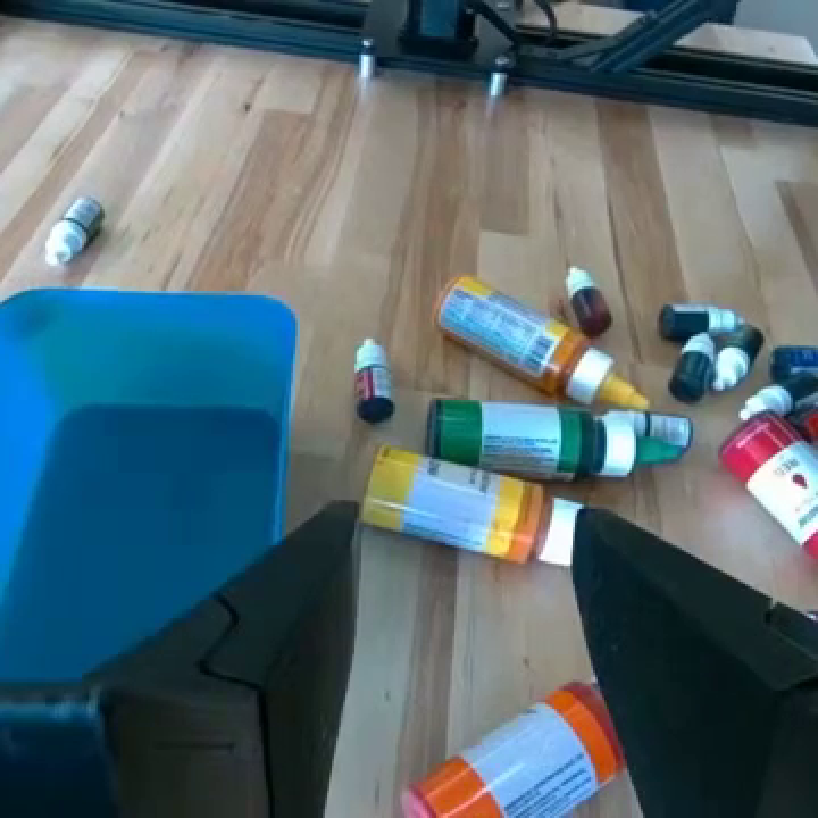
In this photo, the way the blue tub near (98, 501) must go, left or right, to reach the yellow bottle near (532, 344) is right.
Vertical direction of the yellow bottle from the blue tub near (98, 501) in the frame: up
